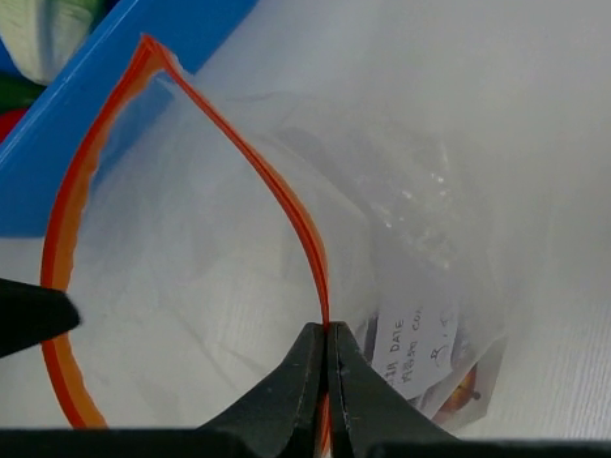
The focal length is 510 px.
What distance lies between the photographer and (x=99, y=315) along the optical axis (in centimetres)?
49.1

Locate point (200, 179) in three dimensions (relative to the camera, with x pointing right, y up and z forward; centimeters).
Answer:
(-9.5, 4.5, 47.9)

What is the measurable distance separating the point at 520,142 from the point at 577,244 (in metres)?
0.088

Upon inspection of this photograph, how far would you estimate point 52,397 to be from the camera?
49.9 centimetres

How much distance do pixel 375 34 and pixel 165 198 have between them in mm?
239

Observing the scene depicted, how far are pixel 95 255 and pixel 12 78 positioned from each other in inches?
7.66

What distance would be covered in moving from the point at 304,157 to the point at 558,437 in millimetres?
293

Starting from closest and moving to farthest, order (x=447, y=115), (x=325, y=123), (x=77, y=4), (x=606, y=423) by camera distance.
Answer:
(x=606, y=423) → (x=447, y=115) → (x=325, y=123) → (x=77, y=4)

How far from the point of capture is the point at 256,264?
1.458ft

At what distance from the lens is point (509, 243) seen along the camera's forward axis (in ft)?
1.231

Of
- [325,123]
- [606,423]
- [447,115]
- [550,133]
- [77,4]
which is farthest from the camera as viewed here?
[77,4]

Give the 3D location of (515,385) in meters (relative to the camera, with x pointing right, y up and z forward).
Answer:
(0.153, -0.114, 0.356)

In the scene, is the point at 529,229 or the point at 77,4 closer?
the point at 529,229

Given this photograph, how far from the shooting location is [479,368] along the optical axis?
366 mm

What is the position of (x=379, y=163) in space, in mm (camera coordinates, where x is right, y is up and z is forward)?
(61, 53, 422)

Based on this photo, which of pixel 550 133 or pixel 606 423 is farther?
pixel 550 133

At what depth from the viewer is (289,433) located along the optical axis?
0.230 ft

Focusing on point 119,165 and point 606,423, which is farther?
point 119,165

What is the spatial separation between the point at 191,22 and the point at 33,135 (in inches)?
6.05

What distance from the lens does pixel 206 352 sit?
1.464 feet

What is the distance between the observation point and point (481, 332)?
0.370m

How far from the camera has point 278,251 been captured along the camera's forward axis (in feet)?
1.442

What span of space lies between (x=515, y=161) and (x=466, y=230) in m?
0.064
